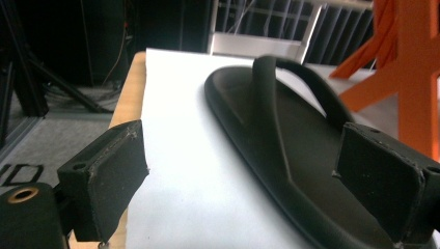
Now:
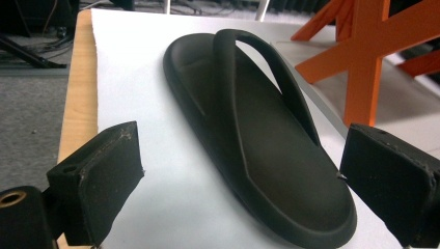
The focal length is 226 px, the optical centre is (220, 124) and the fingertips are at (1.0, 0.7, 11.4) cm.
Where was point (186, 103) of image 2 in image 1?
[225, 115]
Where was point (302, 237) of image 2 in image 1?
out of view
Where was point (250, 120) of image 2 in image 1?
[292, 136]
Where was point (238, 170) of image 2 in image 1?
[278, 172]
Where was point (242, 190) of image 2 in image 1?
[283, 195]
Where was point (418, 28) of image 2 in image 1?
out of view
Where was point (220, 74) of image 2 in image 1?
[259, 86]
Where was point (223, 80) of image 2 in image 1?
[263, 91]
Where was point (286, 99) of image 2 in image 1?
[331, 116]
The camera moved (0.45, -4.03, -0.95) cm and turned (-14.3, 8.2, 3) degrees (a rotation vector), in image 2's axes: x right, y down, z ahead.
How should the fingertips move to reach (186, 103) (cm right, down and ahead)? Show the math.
In image 1: (225, 115)
Lens distortion: small
With the camera's turn undone = (225, 115) rotated by (14.3, -8.2, -3) degrees = (190, 57)
Parallax in y = 57 − 103 = -46 px
Pixels from centre = 57 − 124 = -67 px
Depth = (focal length × move down − pixels from centre × move ahead) / parallax = (226 × (-4.03) − (-67) × (-0.95)) / (-46) = (-910.78 − 63.65) / (-46) = -974.43 / (-46) = 21.2 cm
Right of the camera = (x − centre x) × depth / focal length = (186 − 220) × 21.2 / 226 = -3.2 cm
Down from the camera = (y − centre y) × depth / focal length = (103 − 124) × 21.2 / 226 = -2.0 cm
From the fingertips = (right, down, depth) − fingertips = (-3.2, -2.0, 21.2) − (1.0, 0.7, 11.4) = (-4.2, -2.7, 9.8) cm
If I closed now, would that point be between the fingertips? no
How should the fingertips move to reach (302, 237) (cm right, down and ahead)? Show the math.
In image 1: out of view, so can't triangulate
Estimated depth ≈ 14.1 cm
Right of the camera = (x − centre x) × depth / focal length = (302 − 220) × 14.1 / 226 = 5.1 cm
Down from the camera = (y − centre y) × depth / focal length = (237 − 124) × 14.1 / 226 = 7.0 cm
From the fingertips = (right, down, depth) − fingertips = (5.1, 7.0, 14.1) − (1.0, 0.7, 11.4) = (4.1, 6.3, 2.7) cm
If I closed now, would that point be between the fingertips? no
